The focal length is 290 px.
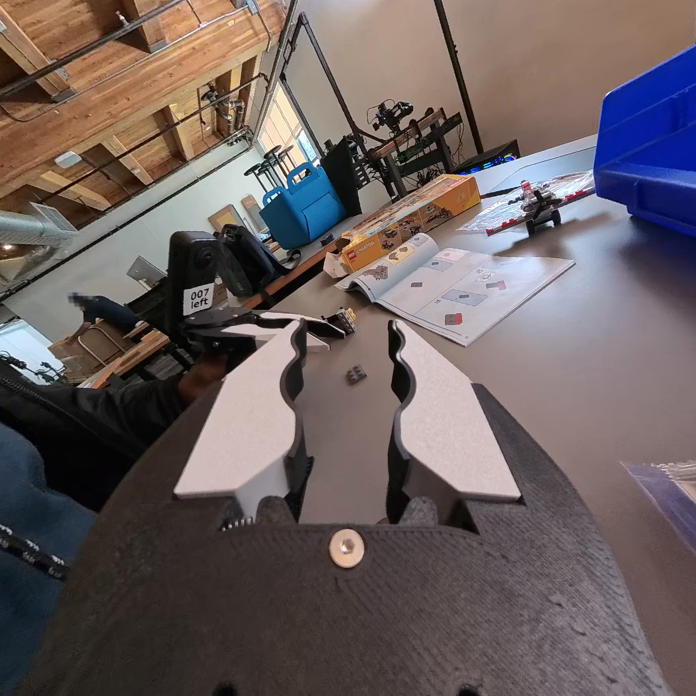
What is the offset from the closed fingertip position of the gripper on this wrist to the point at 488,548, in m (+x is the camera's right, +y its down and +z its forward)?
(0.026, 0.050, -0.102)

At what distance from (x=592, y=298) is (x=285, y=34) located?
5.638 meters

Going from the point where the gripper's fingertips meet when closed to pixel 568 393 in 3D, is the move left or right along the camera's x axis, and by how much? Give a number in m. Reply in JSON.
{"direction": "right", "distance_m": 0.131}

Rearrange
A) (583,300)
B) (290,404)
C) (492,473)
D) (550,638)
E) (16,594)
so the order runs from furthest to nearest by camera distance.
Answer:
1. (583,300)
2. (16,594)
3. (290,404)
4. (492,473)
5. (550,638)

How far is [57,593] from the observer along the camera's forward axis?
0.186m

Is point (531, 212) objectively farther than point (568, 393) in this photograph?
Yes

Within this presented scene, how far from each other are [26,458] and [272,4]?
5809mm

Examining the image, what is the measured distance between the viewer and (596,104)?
6.707 feet

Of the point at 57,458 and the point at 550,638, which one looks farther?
the point at 57,458

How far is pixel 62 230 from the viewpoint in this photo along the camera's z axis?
4565 mm

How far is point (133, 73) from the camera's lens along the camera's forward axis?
3.516 m

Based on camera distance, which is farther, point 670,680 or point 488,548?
point 670,680

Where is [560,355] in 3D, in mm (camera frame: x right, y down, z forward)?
(141, 5, 194)

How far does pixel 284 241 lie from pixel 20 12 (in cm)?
364.9

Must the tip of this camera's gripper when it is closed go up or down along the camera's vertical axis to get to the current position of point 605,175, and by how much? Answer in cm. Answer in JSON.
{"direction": "up", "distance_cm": 13.1}

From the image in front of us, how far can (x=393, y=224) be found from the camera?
0.540 meters

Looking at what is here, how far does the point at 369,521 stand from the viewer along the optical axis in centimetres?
17.4

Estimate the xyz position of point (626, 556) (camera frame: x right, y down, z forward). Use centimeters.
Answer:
(10.6, 7.9, 11.1)

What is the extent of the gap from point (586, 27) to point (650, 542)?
10.113ft

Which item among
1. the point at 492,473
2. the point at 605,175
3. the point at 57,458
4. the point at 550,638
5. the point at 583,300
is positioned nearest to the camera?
the point at 550,638

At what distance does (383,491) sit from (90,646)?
0.162m

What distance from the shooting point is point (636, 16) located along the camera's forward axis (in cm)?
167.7

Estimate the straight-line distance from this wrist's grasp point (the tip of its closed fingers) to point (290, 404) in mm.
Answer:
68

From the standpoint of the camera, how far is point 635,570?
0.351 ft

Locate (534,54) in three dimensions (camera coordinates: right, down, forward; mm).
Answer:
(1365, -2149, 2142)

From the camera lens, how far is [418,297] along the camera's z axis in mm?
356

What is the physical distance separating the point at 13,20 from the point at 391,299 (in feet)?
15.779
